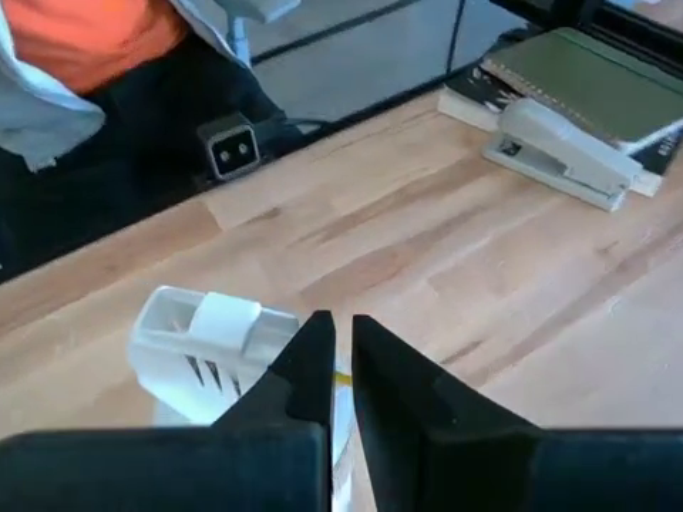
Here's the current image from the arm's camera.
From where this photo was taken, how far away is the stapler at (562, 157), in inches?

Close to 15.8 inches.

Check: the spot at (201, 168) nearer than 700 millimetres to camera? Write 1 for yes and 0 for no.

1

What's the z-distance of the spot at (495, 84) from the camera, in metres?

It's about 0.482 metres away.

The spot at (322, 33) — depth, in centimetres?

213.0 centimetres.

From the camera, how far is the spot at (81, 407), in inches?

The depth is 12.1 inches.

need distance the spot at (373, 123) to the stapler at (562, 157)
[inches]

roughly 7.1 inches

